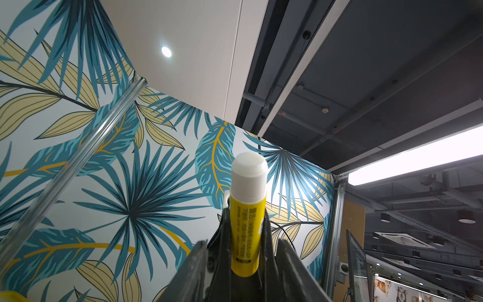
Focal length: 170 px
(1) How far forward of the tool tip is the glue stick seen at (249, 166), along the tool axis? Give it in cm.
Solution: 2.1cm
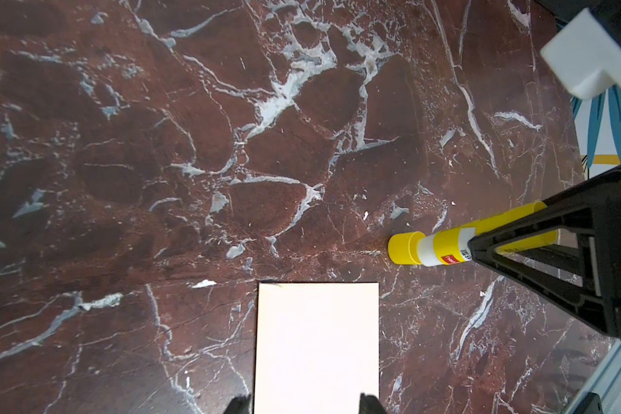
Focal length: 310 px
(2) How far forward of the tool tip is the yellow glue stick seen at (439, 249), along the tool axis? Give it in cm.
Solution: 14.2cm
